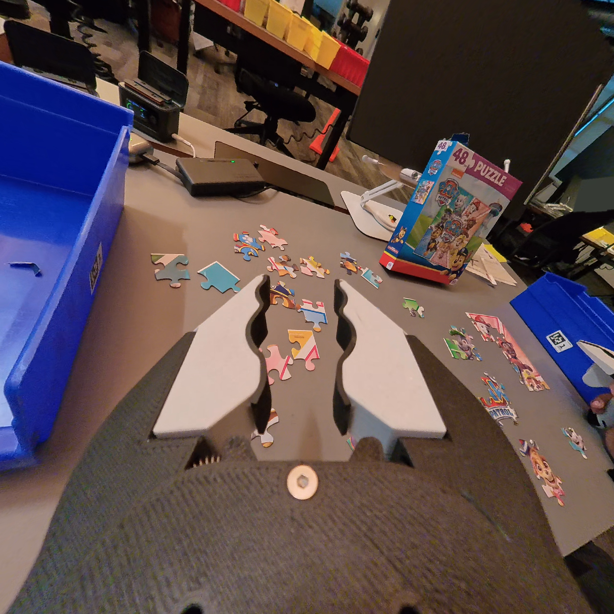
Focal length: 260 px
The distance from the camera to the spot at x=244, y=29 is 115.7 cm.
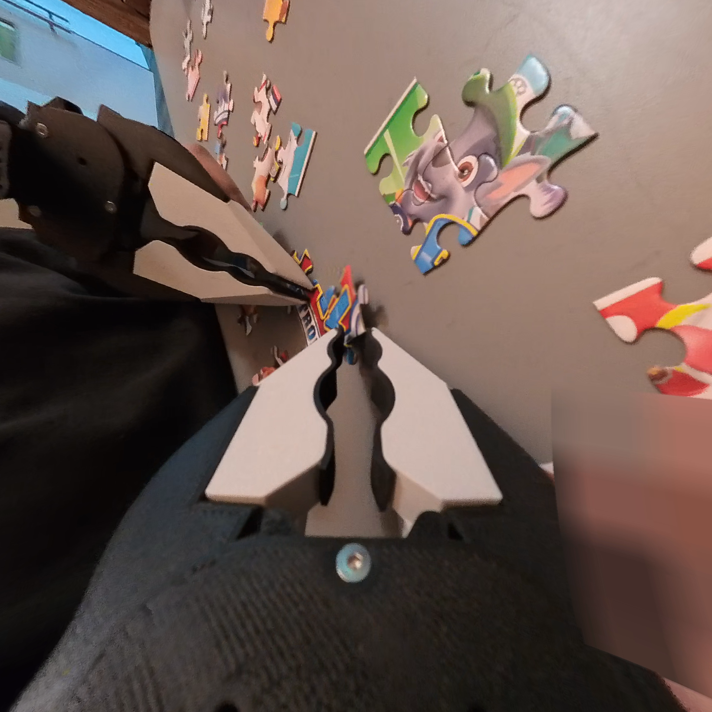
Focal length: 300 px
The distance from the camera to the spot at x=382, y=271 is 15.0 cm.
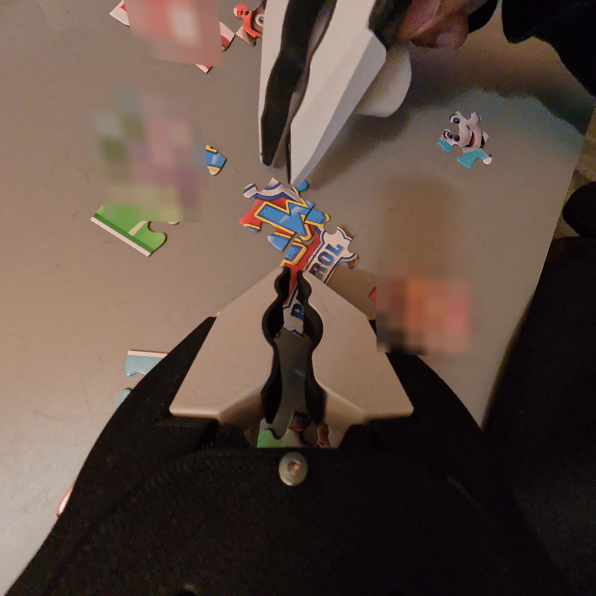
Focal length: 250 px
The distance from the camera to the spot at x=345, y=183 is 17.2 cm.
